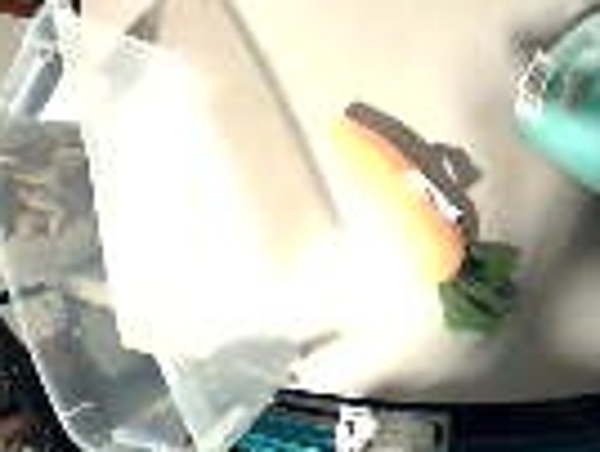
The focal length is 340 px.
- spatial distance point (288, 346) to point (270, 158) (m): 0.20
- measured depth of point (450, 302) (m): 0.27
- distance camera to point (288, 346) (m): 0.35
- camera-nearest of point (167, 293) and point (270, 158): point (167, 293)
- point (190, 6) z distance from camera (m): 0.36
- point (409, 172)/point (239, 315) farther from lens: point (239, 315)
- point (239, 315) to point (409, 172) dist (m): 0.18
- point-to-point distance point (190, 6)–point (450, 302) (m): 0.44
